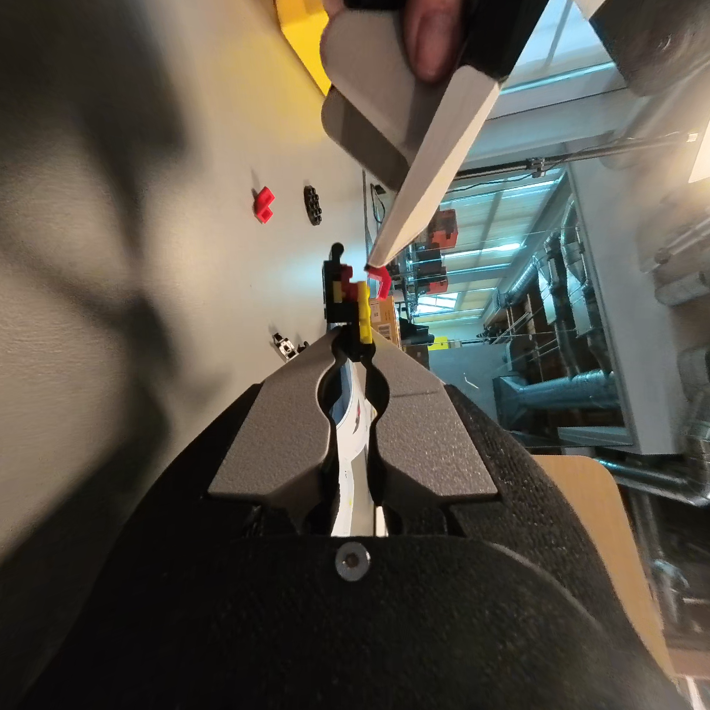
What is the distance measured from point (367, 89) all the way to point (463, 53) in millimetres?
30

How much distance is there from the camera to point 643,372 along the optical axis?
2.406 meters

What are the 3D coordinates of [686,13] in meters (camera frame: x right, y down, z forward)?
(0.128, -0.132, 0.115)

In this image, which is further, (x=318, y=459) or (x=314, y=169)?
(x=314, y=169)

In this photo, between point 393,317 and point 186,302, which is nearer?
point 186,302

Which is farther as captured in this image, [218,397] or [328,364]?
[218,397]

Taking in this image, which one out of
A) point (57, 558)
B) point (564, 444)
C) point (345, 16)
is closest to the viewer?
point (57, 558)

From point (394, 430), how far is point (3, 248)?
0.097 m

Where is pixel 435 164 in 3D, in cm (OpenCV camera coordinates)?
(2.7, -6.3, 9.8)

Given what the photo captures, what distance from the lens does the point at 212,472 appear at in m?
0.069

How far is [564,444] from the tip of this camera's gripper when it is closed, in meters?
4.473

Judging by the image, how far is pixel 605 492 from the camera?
0.469m

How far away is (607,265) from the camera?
8.636ft

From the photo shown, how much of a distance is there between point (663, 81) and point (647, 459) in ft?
12.125

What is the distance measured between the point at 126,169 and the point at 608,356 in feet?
13.753

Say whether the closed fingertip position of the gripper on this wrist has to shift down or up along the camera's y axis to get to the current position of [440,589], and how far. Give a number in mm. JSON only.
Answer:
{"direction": "down", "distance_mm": 50}

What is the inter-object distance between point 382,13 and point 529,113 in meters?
3.944

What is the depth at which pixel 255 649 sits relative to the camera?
41mm

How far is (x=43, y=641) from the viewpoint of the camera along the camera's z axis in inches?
2.52

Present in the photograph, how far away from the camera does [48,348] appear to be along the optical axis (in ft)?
0.228

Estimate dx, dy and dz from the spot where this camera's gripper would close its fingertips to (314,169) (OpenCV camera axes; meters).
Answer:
(-0.038, -0.163, 0.132)

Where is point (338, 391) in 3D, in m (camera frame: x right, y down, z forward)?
(-0.006, 0.013, 0.110)

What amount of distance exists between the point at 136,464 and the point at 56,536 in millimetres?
22

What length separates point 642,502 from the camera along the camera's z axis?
271.0 centimetres

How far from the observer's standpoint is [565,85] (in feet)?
8.848

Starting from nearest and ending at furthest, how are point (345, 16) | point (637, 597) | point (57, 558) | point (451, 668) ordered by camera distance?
point (451, 668) < point (57, 558) < point (345, 16) < point (637, 597)

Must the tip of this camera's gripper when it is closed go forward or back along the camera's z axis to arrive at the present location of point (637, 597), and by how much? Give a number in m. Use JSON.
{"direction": "forward", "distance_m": 0.263}
